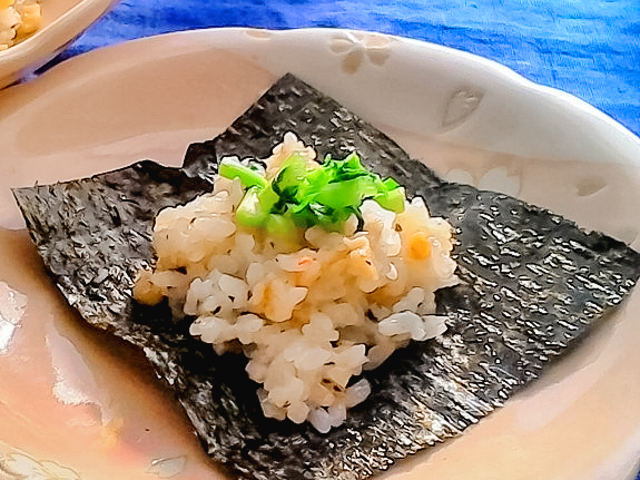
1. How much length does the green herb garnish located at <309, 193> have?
4.1 centimetres.
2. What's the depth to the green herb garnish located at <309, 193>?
37.6 centimetres.
